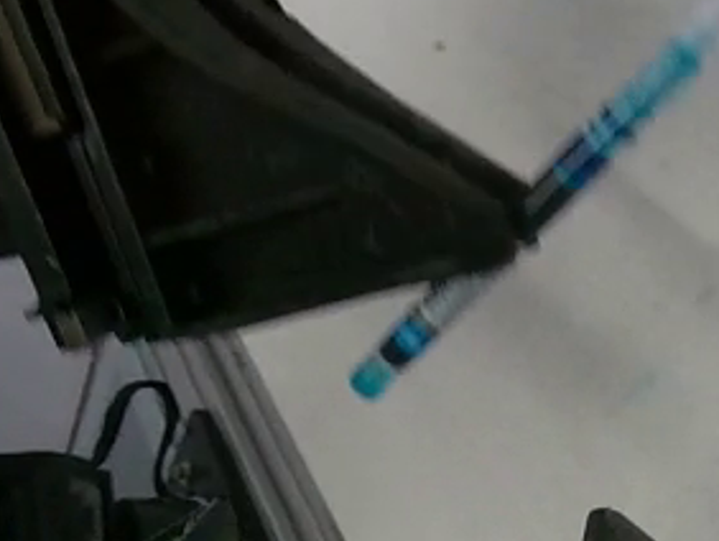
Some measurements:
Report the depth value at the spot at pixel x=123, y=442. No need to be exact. 752 millimetres.
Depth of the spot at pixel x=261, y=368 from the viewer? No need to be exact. 569 millimetres.
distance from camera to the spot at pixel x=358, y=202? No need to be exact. 216 millimetres.
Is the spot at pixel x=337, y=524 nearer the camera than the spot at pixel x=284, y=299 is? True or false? False.
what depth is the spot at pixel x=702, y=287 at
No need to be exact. 303 millimetres.
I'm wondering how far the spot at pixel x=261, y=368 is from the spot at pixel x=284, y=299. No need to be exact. 345 millimetres.
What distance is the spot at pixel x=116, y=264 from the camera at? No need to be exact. 228 millimetres.
